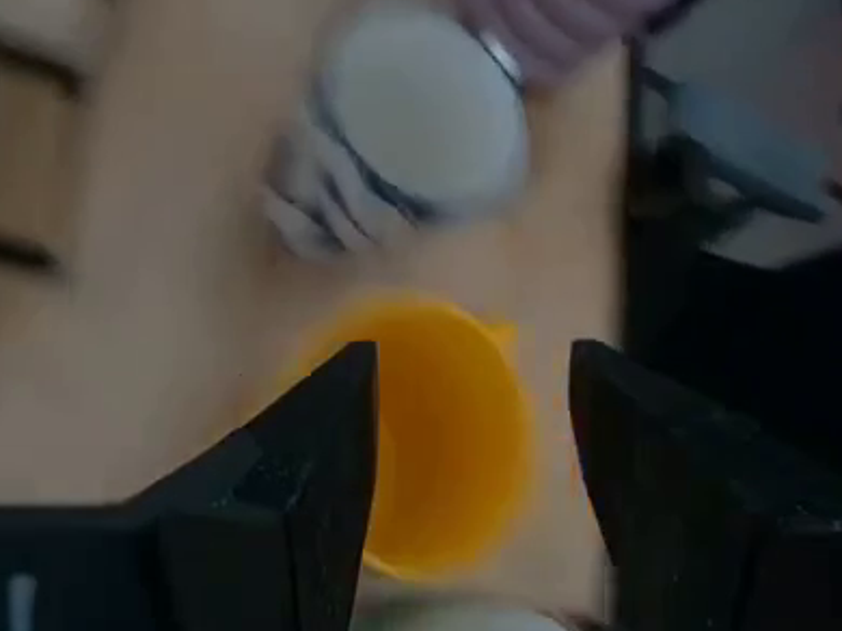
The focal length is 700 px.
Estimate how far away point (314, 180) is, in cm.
26.5
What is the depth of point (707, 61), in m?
1.973
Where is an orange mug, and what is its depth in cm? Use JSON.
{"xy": [437, 428], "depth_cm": 26.7}
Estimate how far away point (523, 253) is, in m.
0.408
